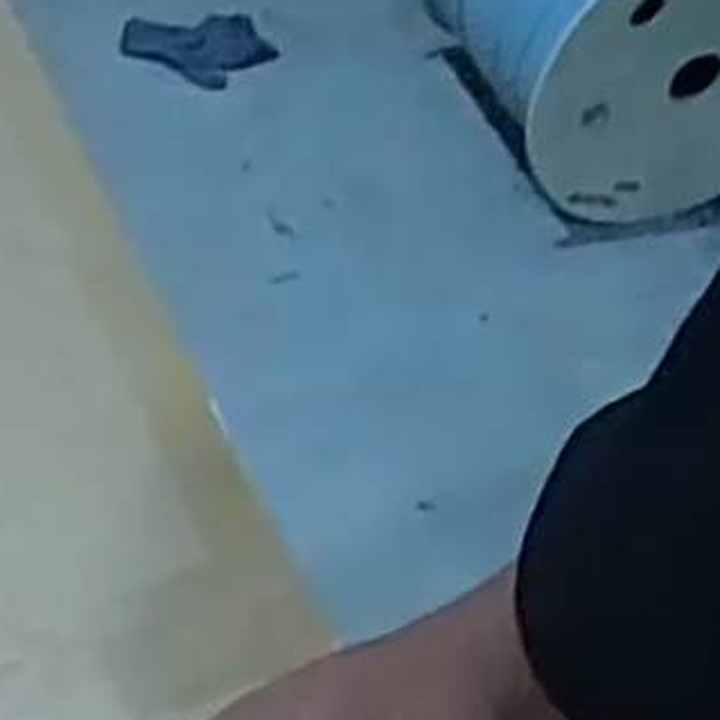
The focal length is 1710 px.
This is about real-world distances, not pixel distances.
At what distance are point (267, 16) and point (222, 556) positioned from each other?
144.3 cm

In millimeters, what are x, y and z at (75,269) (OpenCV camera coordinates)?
(-105, -33, 634)

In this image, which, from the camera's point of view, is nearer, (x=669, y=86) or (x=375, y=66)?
(x=669, y=86)

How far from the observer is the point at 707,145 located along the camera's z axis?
5.679ft

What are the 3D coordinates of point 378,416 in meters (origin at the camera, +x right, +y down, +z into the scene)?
(0.016, 0.051, 1.558)

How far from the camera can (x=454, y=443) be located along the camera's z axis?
1531 millimetres

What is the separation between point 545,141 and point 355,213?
0.205m

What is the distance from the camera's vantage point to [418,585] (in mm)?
1423

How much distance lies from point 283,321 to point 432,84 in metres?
0.379

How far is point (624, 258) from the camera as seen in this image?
1742 mm

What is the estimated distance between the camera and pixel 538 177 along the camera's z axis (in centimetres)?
170.9

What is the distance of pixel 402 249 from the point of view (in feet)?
5.632

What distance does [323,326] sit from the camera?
5.366ft

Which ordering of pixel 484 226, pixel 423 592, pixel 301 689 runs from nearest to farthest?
pixel 301 689
pixel 423 592
pixel 484 226

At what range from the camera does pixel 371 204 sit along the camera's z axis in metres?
1.748

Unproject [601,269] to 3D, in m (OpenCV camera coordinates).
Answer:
(0.240, -0.089, 1.729)

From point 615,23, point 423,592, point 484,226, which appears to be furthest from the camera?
point 484,226

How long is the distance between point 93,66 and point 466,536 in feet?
2.160

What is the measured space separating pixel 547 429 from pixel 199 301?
349 mm

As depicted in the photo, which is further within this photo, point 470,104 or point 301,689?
point 470,104

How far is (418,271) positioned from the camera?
170.0cm

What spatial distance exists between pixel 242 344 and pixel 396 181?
0.921 feet
